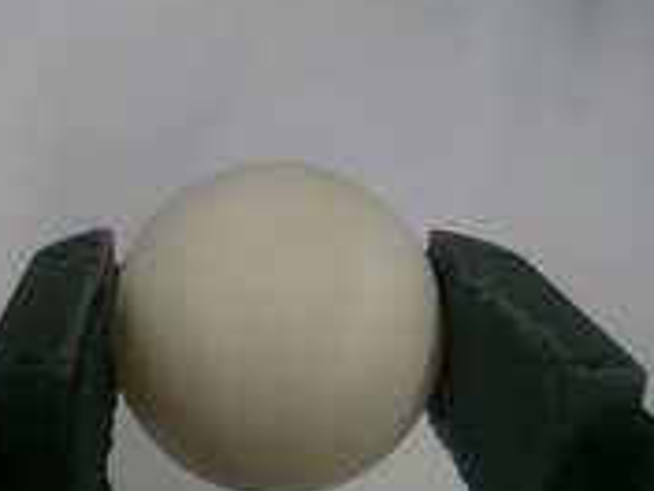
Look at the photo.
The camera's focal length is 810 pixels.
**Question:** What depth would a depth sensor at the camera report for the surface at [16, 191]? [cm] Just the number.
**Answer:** 29.0

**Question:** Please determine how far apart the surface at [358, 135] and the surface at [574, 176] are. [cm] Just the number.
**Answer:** 7.2

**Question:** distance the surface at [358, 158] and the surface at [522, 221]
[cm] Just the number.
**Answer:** 5.8

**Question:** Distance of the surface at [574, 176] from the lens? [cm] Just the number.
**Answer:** 27.9

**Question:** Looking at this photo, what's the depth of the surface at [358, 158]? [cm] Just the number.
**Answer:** 28.7

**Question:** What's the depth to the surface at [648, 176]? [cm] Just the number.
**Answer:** 27.8

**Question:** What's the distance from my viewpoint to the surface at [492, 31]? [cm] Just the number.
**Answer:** 30.3

